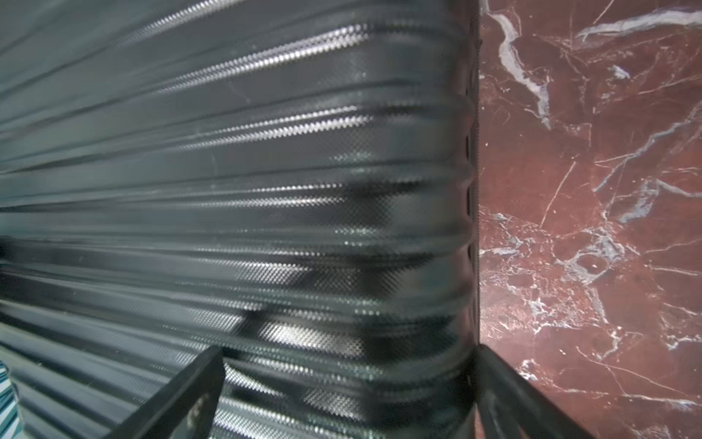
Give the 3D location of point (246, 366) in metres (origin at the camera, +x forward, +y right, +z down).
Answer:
(0.091, -0.036, 0.051)

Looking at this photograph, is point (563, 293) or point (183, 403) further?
point (563, 293)

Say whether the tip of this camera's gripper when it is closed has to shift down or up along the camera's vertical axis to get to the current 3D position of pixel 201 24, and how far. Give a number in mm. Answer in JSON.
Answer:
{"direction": "up", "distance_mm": 108}

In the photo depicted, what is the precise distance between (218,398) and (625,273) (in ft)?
1.047

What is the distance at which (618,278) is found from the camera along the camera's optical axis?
8.57 inches

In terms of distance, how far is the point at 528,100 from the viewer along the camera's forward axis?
0.759 ft

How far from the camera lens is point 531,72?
0.229 meters

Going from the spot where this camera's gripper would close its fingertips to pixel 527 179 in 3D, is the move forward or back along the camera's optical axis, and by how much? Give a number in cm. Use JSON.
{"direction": "forward", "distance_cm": 14.2}

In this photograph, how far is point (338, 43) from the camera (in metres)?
0.065

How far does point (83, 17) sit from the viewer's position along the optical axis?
0.098 m

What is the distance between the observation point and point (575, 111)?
0.219 m

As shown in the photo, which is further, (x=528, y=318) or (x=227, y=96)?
(x=528, y=318)

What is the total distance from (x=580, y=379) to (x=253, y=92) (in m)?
0.348

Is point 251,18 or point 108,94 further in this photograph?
point 108,94

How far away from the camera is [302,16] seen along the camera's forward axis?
0.067m

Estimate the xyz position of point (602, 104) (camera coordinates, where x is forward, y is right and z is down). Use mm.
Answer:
(212, 223, -90)

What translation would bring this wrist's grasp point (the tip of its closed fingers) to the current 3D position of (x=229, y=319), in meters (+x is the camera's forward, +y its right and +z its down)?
(-0.001, -0.045, -0.014)

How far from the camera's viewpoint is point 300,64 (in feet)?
0.228

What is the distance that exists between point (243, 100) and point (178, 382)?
83mm

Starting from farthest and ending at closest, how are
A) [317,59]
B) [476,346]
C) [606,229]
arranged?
[606,229], [476,346], [317,59]

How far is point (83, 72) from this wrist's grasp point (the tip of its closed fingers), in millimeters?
156

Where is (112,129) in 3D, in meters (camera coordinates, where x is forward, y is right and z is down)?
(0.100, -0.095, -0.033)

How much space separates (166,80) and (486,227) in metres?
0.272

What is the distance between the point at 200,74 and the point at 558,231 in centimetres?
29.6

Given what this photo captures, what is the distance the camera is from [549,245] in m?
0.235

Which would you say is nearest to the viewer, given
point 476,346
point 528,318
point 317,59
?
point 317,59
